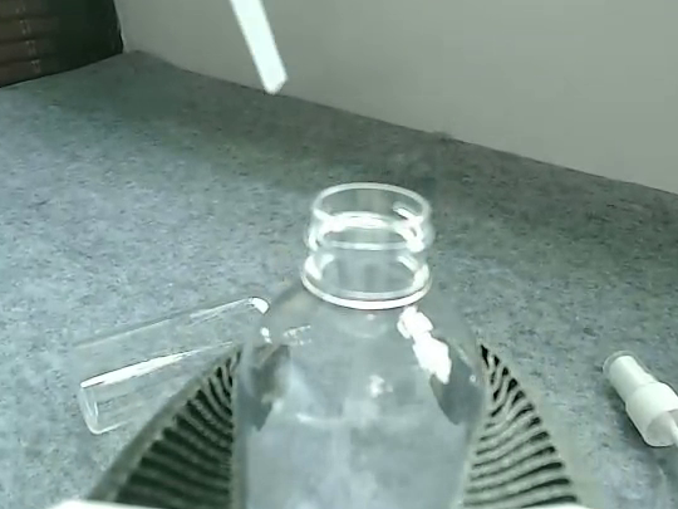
Pixel (266, 101) lies at roughly 606 mm from the camera.
Between pixel (426, 172) and pixel (10, 299), the object deeper in the scene is pixel (426, 172).
The depth of pixel (165, 146) is 517 mm.
